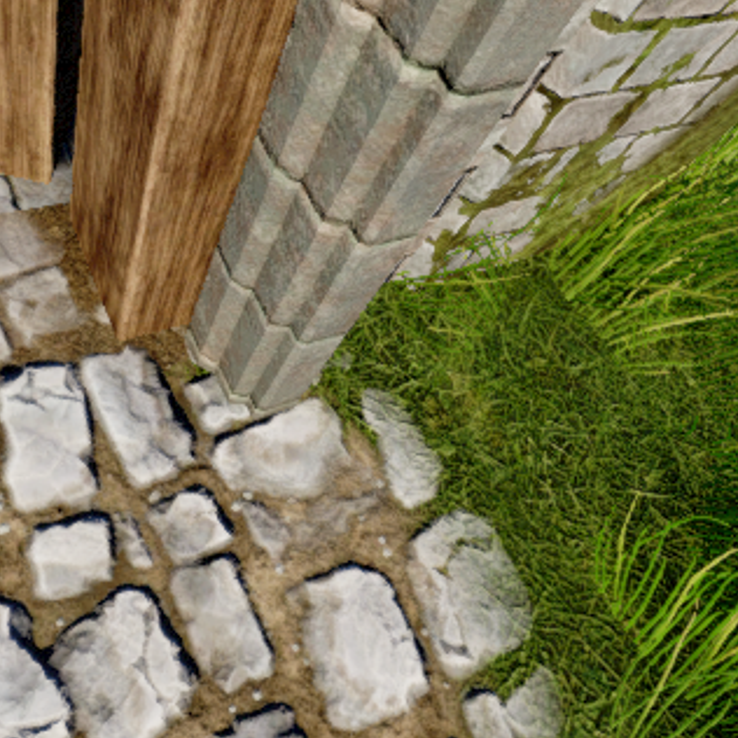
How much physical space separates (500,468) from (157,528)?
938 mm

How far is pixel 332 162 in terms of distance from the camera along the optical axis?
1207mm

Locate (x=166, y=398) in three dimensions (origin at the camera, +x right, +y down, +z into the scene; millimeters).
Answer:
(-519, 69, 1857)

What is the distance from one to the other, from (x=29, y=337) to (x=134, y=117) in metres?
0.73

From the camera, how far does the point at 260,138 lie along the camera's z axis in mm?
1316

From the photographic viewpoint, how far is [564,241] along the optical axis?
2498 millimetres

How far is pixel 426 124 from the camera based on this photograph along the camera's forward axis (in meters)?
1.06

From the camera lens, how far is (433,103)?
3.42 ft

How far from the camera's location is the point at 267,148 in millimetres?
1303

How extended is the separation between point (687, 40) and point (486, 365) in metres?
0.97

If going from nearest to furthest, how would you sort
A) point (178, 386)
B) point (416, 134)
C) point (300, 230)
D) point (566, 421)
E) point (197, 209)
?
point (416, 134) → point (300, 230) → point (197, 209) → point (178, 386) → point (566, 421)

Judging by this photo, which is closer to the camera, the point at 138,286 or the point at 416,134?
the point at 416,134

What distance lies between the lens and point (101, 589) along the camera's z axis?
1607 millimetres

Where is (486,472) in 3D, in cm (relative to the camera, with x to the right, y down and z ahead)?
(30, 27, 210)

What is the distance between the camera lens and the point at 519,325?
237 cm

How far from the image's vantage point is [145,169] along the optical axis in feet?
4.43

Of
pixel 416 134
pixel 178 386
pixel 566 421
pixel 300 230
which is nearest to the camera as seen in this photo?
pixel 416 134

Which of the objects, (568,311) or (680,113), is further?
(568,311)

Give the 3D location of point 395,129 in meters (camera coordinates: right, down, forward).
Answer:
(0.04, -0.36, 1.10)

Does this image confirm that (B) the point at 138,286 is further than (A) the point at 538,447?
No

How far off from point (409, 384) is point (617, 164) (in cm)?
84

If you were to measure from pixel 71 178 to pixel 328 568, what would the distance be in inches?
50.2

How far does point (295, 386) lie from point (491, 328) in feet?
2.48
